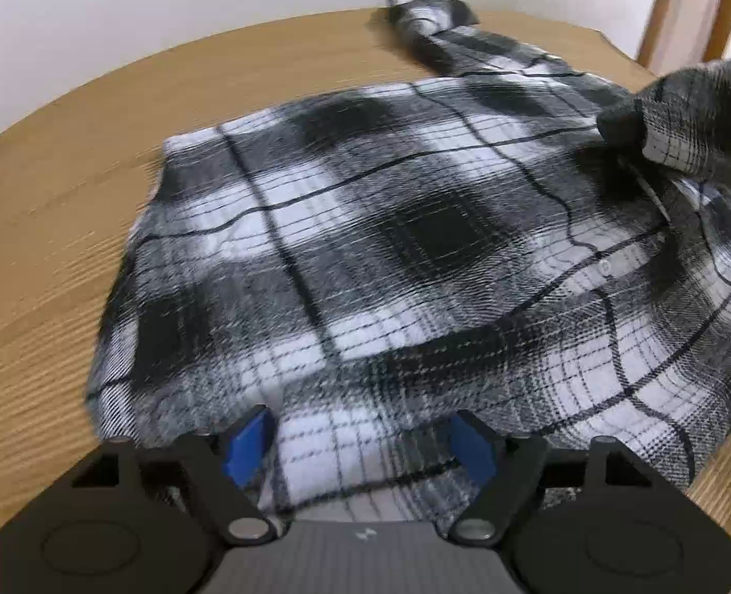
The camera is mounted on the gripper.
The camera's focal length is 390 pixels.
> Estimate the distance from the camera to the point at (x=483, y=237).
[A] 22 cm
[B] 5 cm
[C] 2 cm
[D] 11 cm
A
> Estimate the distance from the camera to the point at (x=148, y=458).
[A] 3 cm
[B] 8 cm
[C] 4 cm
B
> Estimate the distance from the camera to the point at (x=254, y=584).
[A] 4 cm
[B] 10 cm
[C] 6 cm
A
